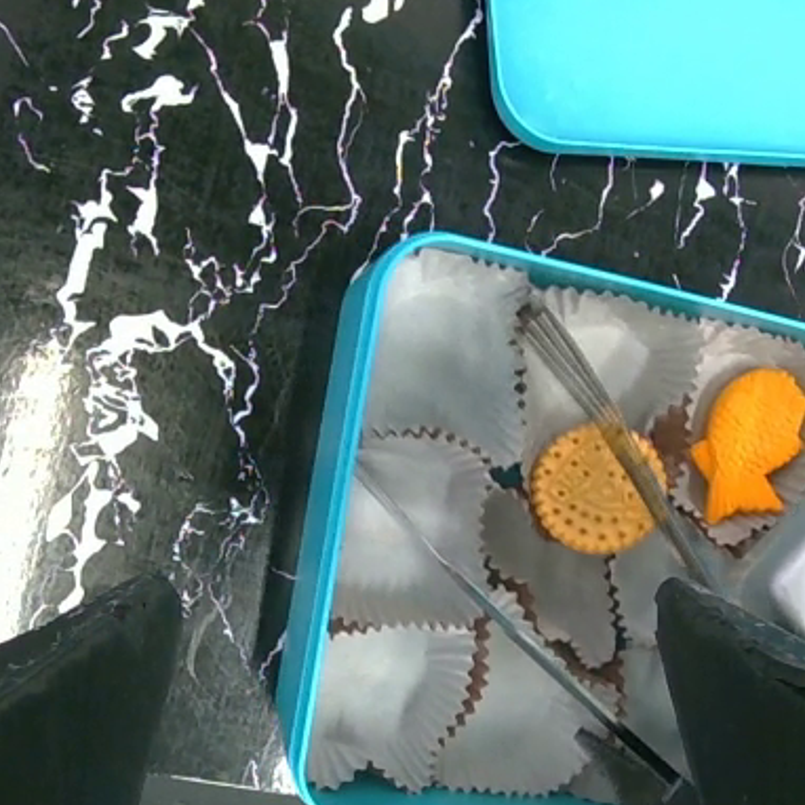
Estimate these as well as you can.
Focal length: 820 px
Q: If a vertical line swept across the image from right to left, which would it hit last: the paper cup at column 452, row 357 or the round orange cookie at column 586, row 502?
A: the paper cup
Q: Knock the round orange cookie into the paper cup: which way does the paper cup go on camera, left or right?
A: left
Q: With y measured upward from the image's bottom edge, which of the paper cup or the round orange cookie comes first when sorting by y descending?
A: the paper cup
